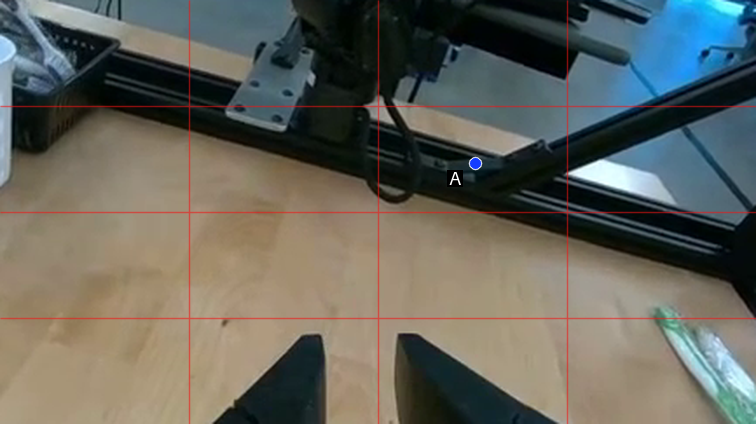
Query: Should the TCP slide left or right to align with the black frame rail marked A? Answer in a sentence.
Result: Relative to the end effector, the black frame rail marked A falls on the right.
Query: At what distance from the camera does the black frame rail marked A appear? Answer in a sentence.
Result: Measured from the camera, the black frame rail marked A is 17.8 in away.
